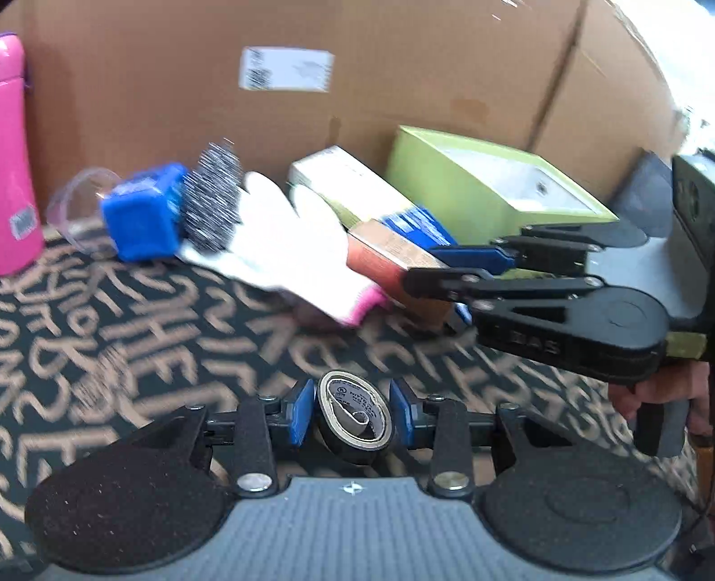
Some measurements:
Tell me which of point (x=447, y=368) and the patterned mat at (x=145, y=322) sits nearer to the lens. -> the patterned mat at (x=145, y=322)
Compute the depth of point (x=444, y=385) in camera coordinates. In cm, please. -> 19.7 cm
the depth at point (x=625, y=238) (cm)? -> 14.3 cm
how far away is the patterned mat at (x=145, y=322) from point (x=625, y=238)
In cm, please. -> 28.8 cm
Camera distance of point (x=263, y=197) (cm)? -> 25.8 cm
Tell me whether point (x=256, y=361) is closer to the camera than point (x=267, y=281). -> yes
